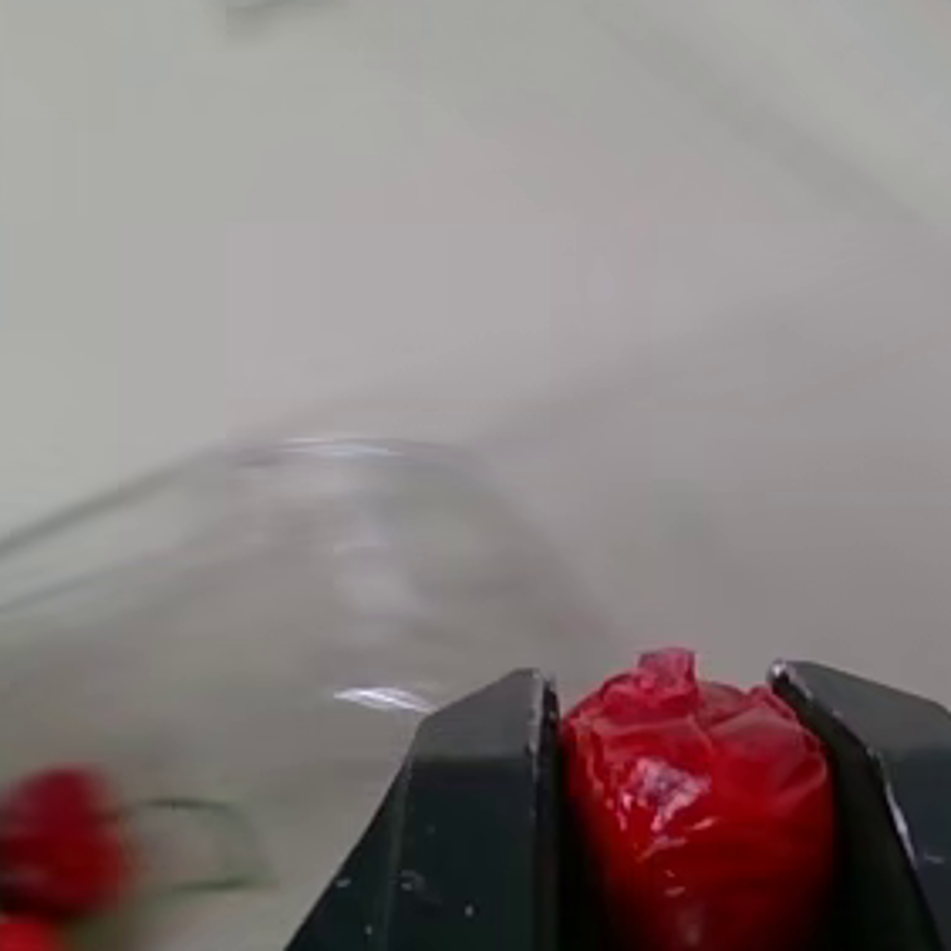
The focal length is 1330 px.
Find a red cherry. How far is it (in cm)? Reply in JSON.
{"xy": [52, 844], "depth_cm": 25.4}
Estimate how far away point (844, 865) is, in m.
0.08
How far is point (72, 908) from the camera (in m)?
0.25
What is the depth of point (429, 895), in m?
0.07
